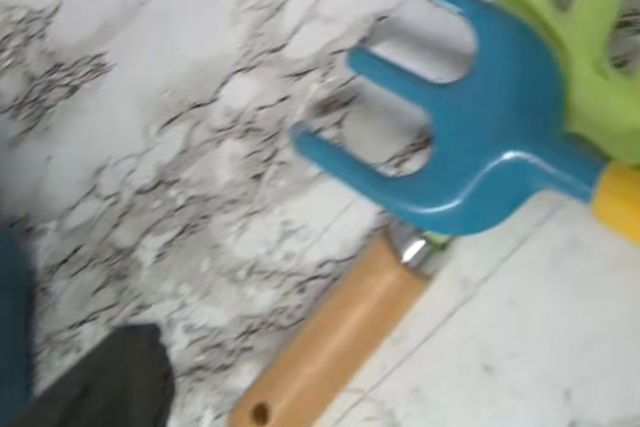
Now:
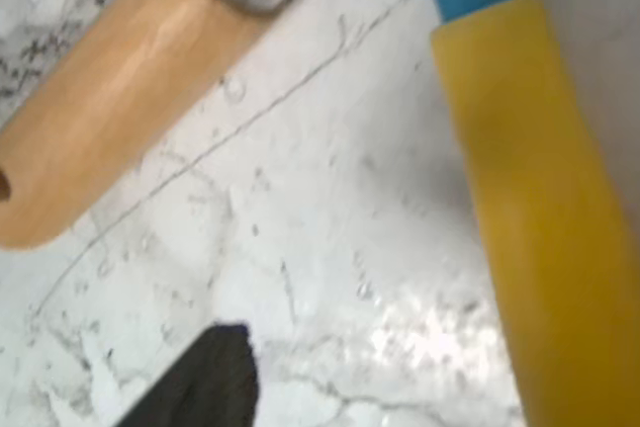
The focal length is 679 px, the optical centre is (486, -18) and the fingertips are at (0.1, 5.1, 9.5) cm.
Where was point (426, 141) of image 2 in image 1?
[522, 347]
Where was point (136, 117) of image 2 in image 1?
[353, 352]
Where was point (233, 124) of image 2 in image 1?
[396, 360]
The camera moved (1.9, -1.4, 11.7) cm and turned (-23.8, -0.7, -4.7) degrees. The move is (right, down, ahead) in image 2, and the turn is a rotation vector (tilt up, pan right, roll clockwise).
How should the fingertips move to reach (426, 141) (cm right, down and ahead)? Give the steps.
Match in image 1: (522, 347)
Lens distortion: small, but non-square pixels can throw off triangulation
Estimated depth ≈ 12.0 cm
Right of the camera ≈ -1.1 cm
Down from the camera ≈ 2.6 cm
Offset = (right, down, depth) − fingertips = (-1.1, 2.6, 12.0) − (0.1, 5.1, 9.5) = (-1.2, -2.5, 2.5) cm
Between the fingers? no
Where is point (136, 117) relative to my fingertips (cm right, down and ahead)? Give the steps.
Match in image 1: (353, 352)
Lens distortion: small
Corrected for the turn = (353, 352) rotated by (23.8, 0.7, 4.7) degrees = (361, 29)
Parallax in x = 361 − 136 = 225 px
Pixels from centre = 361 − 486 = -125 px
Depth = (focal length × move right − pixels from centre × move ahead) / parallax = (679 × 1.9 − (-125) × 11.7) / 225 = (1290.1 − (-1462.5)) / 225 = 2752.6 / 225 = 12.2 cm
Right of the camera = (x − centre x) × depth / focal length = (136 − 486) × 12.2 / 679 = -6.3 cm
Down from the camera = (y − centre y) × depth / focal length = (117 − (-18)) × 12.2 / 679 = 2.4 cm
Offset = (right, down, depth) − fingertips = (-6.3, 2.4, 12.2) − (0.1, 5.1, 9.5) = (-6.4, -2.7, 2.7) cm
Between the fingers? no
